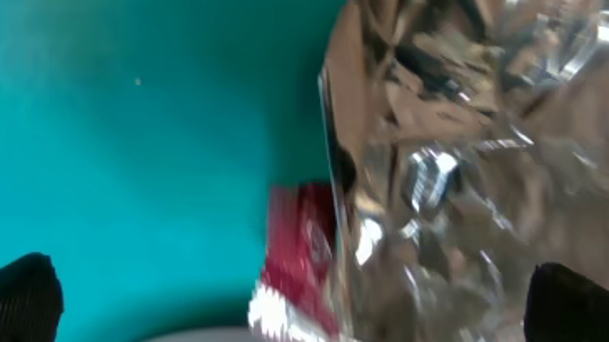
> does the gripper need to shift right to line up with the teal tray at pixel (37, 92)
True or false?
False.
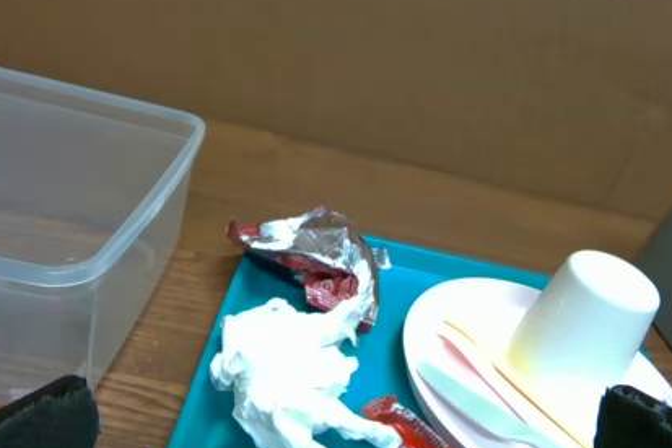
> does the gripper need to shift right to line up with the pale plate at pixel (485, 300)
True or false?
True.
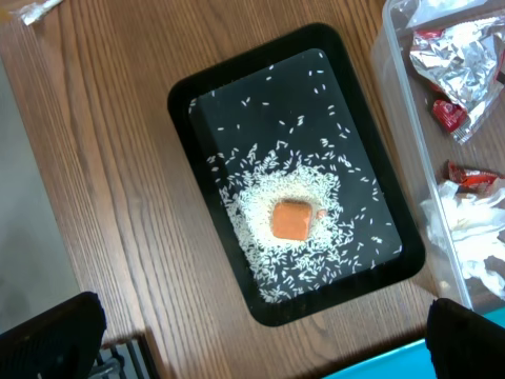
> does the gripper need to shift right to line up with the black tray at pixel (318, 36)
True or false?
True.
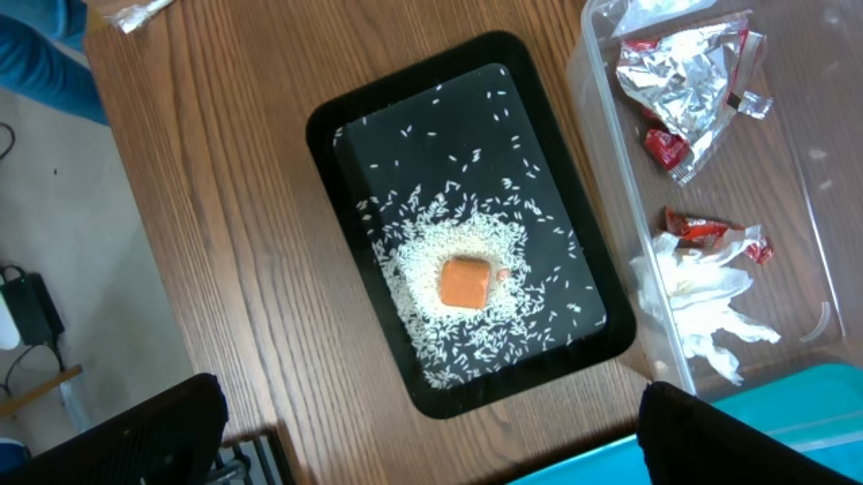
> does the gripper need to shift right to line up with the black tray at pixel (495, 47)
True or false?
True.
